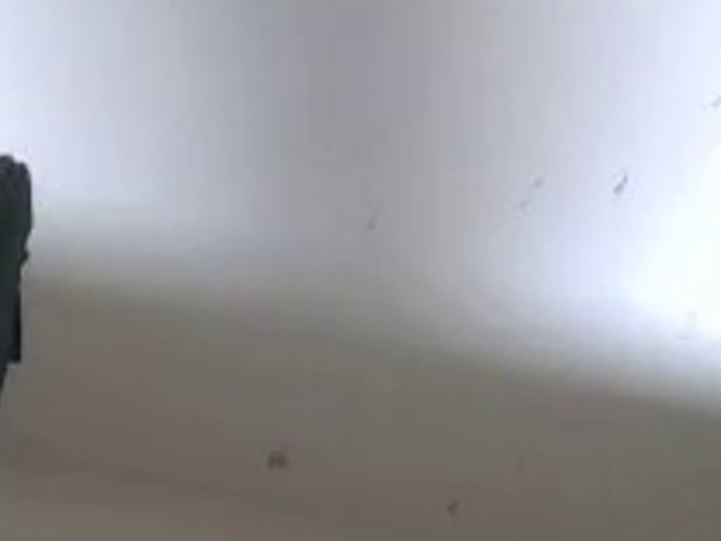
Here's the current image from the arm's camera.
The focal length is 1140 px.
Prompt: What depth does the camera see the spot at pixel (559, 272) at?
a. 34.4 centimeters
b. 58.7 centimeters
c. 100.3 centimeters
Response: a

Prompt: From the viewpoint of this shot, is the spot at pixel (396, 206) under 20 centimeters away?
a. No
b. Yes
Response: a

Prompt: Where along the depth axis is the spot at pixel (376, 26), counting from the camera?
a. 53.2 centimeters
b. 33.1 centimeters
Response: b

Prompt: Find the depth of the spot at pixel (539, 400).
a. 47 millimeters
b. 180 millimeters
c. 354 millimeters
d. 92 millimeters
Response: c

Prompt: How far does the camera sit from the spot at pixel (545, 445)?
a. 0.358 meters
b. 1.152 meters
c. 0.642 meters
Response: a

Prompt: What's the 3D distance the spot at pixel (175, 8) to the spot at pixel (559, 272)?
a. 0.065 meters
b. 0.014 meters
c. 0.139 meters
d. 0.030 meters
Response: c

